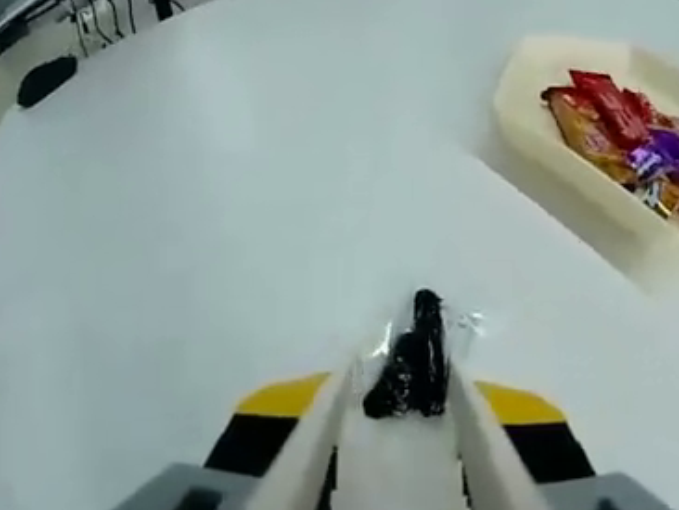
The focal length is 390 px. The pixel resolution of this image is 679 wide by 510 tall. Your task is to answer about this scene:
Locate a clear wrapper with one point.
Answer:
(420, 340)

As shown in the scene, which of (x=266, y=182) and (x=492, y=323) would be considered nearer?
(x=492, y=323)

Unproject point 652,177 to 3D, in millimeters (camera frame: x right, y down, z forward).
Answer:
(166, -37, 157)

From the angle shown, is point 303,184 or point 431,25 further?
point 431,25

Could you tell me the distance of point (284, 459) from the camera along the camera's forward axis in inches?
2.68

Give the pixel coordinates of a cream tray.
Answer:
(525, 115)

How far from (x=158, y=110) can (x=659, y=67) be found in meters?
0.410

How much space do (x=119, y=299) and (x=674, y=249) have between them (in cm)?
28.6

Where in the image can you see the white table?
[206, 164]

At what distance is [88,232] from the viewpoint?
205 mm

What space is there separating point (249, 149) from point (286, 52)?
135 millimetres

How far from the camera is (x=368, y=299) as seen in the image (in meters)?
0.162

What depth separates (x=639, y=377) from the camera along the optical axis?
120 millimetres

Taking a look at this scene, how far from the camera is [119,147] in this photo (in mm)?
253

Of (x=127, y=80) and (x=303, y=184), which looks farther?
(x=127, y=80)

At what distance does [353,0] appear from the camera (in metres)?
0.379

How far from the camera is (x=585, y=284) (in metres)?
0.149

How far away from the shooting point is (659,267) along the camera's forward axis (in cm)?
14.5

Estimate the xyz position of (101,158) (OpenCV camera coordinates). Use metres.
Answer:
(-0.182, -0.065, 0.249)

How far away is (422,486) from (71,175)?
297mm
